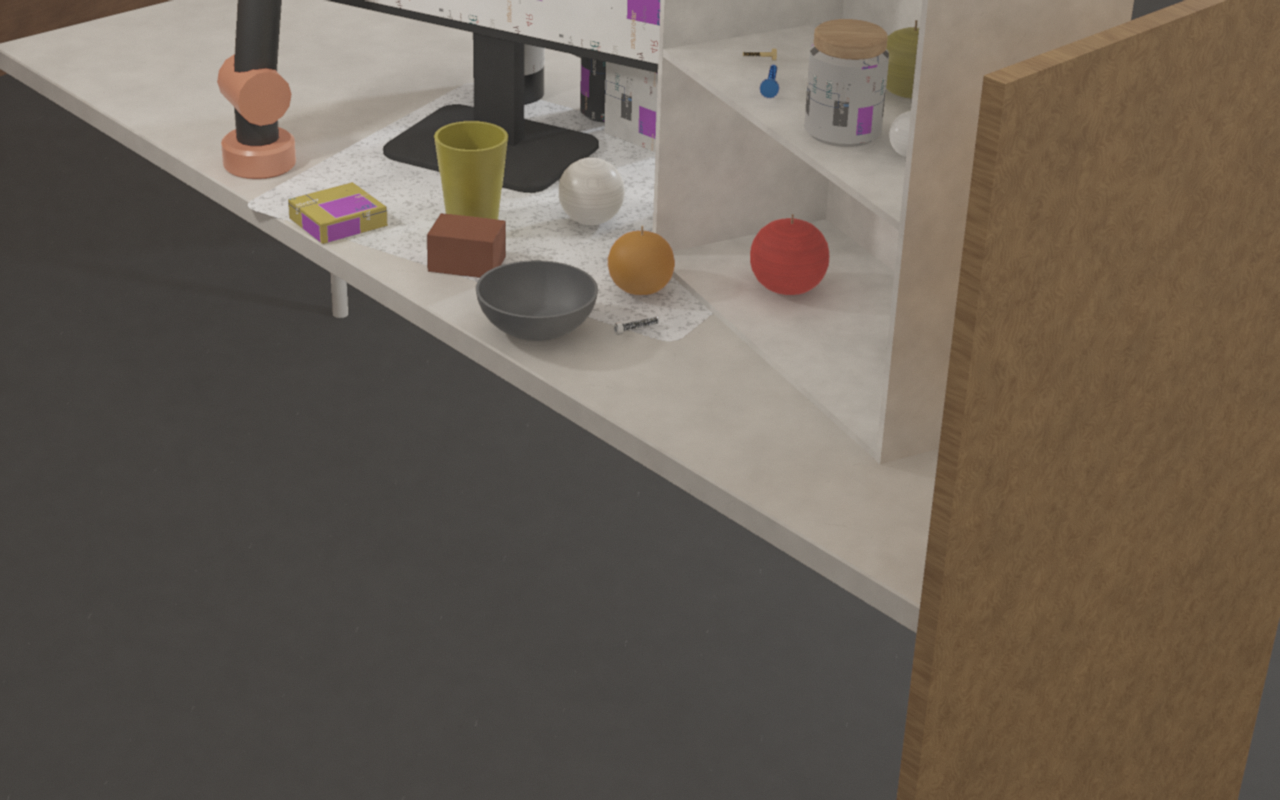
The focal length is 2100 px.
how far away is the ball at column 591, row 191 from the camera in this shot
Approximately 229 cm.
How far is the block at column 465, row 245 from me, looking through this camera?
That's 221 cm.
Does the surface at column 181, row 478 or the bowl at column 536, row 298 sit farther from the camera?
My answer is the surface at column 181, row 478.
From the camera's point of view, how much farther is the surface at column 630, row 690 than the monitor at column 503, row 73?
The surface at column 630, row 690 is farther by 52 cm.
How far does the surface at column 1106, row 145 lie from the point of view of this shot?
The surface at column 1106, row 145 sits about 161 cm away.
What's the distance to the surface at column 639, row 74 from the camera position?
Around 248 cm.
Depth to the surface at column 785, row 37, please.
218 cm, roughly.
Estimate the camera's range to the surface at column 662, row 343.
Its depth is about 212 cm.
